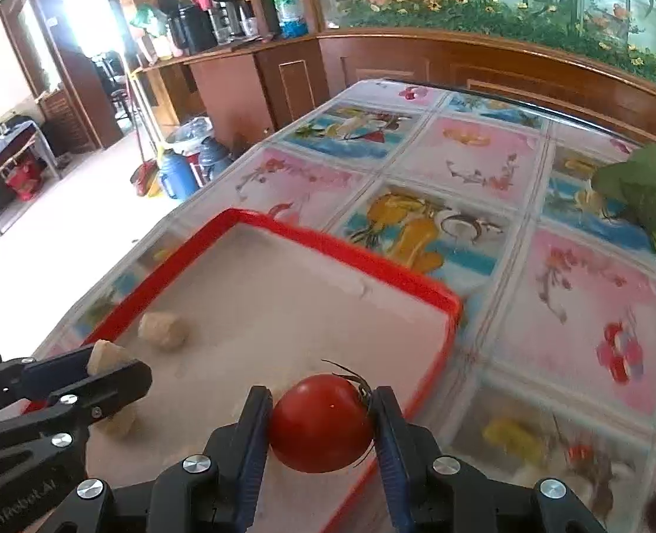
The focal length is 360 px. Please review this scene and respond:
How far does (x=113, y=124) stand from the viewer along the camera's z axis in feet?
9.884

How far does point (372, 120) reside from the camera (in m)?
0.421

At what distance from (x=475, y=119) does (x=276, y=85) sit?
110.4 cm

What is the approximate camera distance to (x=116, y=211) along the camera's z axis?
1.985 m

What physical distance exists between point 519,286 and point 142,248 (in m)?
0.314

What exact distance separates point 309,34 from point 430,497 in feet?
4.680

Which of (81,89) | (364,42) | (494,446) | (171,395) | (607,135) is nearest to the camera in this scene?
(494,446)

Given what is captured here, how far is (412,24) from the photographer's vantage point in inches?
38.65

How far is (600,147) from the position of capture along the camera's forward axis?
315 mm

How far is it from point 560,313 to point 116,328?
310 millimetres

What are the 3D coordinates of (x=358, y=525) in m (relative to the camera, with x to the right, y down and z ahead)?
(0.016, 0.123, 0.141)

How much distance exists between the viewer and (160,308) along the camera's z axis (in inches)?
9.84

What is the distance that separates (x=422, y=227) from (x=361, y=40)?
1.107 m

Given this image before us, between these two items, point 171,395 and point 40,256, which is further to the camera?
point 40,256

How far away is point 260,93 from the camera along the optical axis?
1294 millimetres

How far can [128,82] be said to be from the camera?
1.599 m

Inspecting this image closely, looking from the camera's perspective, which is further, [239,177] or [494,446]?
[239,177]

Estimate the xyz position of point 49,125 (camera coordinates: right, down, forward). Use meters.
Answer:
(-3.091, -1.693, 2.978)

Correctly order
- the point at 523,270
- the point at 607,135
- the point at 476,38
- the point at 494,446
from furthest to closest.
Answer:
1. the point at 476,38
2. the point at 607,135
3. the point at 523,270
4. the point at 494,446

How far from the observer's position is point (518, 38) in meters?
0.821

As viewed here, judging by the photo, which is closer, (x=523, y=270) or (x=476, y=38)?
(x=523, y=270)

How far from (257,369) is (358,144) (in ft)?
0.899

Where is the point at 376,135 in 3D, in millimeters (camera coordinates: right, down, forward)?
(56, -149, 392)
